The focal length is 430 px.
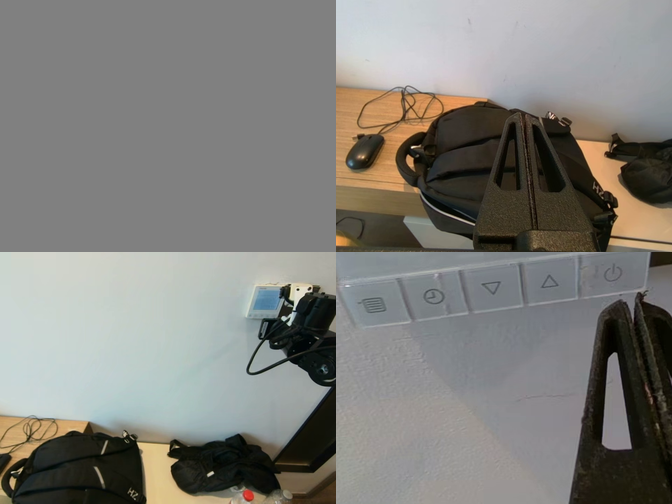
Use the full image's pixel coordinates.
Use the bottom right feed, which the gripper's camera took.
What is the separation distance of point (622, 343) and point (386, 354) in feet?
0.285

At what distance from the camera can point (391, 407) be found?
0.177 meters

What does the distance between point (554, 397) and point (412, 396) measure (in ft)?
0.184

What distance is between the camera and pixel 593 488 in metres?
0.076

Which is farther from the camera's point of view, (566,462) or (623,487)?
(566,462)

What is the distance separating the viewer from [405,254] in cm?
11.3

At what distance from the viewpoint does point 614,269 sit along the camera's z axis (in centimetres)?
11.8

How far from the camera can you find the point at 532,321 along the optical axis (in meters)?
0.152

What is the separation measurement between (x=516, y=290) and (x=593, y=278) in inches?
0.89

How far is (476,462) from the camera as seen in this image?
208 mm

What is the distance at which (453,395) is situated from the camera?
0.175m

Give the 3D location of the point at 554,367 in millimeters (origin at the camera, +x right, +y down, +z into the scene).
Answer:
(20, -4, 169)

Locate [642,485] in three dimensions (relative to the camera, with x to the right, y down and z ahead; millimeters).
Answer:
(24, 19, 74)

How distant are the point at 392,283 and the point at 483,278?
0.078ft

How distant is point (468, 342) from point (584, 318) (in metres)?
0.042

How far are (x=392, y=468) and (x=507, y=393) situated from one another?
0.218 ft

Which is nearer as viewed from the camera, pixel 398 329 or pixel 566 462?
pixel 398 329

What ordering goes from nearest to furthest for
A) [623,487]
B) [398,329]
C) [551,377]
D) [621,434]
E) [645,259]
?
[623,487]
[645,259]
[398,329]
[551,377]
[621,434]

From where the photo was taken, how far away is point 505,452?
20.4cm

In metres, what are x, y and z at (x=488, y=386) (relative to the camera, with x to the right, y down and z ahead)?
(-0.006, 0.003, 0.174)

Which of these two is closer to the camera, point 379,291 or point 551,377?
point 379,291

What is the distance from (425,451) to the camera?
0.653 ft

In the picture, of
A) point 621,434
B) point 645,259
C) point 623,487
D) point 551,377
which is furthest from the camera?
point 621,434
